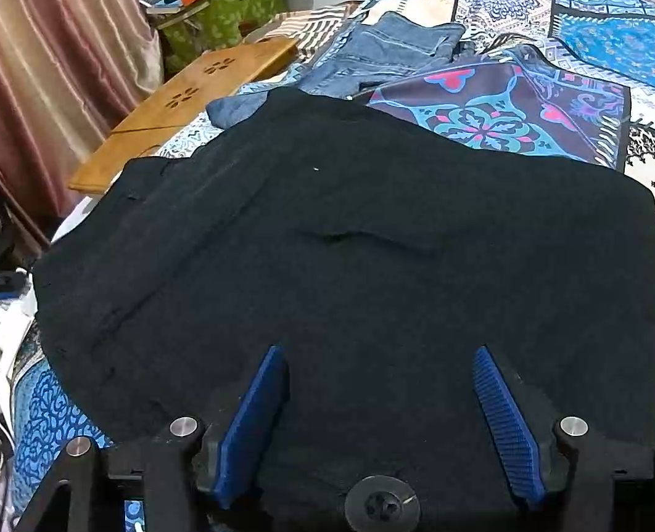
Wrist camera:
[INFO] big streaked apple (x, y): no big streaked apple in view
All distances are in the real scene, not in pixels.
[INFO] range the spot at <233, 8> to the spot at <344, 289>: 1549mm
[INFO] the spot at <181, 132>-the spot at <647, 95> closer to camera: the spot at <647, 95>
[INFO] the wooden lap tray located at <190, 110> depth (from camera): 640mm
